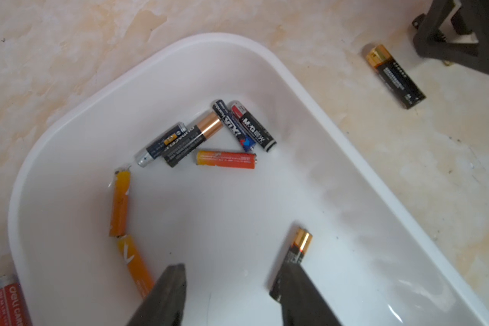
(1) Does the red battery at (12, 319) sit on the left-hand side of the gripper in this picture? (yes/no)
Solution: Yes.
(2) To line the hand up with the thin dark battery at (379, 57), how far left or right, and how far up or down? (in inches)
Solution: Right: 4.5 inches and up: 1.8 inches.
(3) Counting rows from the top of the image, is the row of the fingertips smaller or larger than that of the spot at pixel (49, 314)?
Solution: Smaller.
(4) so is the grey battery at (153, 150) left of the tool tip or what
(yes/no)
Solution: Yes.
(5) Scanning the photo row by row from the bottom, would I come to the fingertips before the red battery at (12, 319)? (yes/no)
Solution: No.
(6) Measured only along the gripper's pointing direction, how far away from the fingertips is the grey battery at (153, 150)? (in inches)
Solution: 4.1 inches.
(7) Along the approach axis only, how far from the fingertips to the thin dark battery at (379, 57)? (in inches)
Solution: 5.3 inches.
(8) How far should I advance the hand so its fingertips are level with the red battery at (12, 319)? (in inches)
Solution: 1.5 inches.
